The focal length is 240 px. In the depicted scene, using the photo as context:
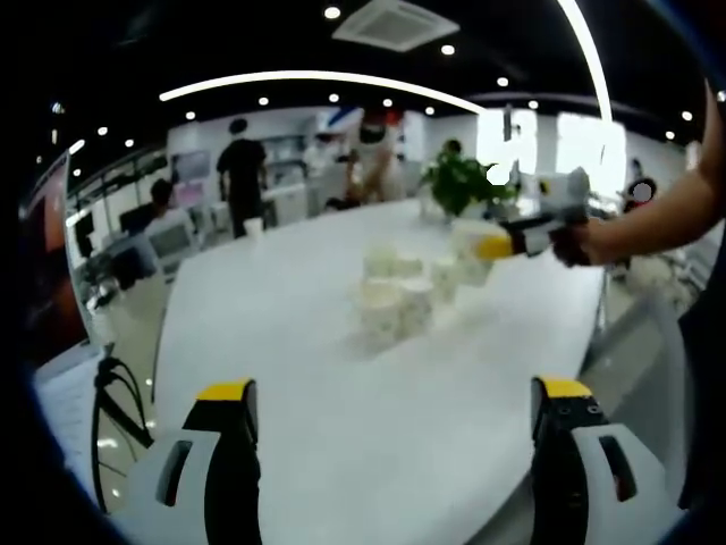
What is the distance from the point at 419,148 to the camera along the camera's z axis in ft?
21.16

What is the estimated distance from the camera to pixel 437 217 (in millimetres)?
1091

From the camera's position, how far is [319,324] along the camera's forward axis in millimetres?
421

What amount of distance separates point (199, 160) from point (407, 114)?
5921mm

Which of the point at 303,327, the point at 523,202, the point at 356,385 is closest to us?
the point at 356,385

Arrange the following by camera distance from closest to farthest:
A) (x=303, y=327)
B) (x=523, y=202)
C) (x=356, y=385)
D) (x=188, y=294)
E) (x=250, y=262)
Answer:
(x=356, y=385), (x=303, y=327), (x=188, y=294), (x=250, y=262), (x=523, y=202)

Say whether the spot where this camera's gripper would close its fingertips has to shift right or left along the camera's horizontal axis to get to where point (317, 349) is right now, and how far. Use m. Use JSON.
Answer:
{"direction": "left", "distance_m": 0.106}

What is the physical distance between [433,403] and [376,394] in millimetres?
75

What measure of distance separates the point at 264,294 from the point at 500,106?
671.9 centimetres

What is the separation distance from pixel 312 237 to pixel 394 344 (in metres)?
0.65

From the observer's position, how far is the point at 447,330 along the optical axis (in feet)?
1.28

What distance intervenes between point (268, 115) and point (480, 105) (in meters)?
5.23

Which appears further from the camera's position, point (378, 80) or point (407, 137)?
point (407, 137)

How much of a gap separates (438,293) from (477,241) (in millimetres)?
176

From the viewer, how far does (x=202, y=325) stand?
1.338 feet

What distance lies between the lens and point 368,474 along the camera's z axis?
0.19 metres

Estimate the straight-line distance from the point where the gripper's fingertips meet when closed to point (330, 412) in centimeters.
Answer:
19.0

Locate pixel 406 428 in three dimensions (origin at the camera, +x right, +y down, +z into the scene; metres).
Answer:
(0.025, 0.172, 0.239)

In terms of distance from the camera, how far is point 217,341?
0.37 metres

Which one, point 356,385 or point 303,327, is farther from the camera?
point 303,327

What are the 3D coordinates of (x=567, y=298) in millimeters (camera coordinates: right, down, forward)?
(422, 46, 443)

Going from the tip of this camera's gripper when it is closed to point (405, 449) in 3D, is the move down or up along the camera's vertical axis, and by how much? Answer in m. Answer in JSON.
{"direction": "down", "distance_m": 0.135}

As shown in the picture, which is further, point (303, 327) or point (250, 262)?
point (250, 262)

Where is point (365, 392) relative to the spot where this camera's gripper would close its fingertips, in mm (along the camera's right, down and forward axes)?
(-23, 97, 165)

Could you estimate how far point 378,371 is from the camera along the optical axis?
0.32 meters

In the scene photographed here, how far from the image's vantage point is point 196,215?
7.512ft

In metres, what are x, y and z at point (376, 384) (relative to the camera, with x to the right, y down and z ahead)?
(-0.012, 0.141, 0.301)
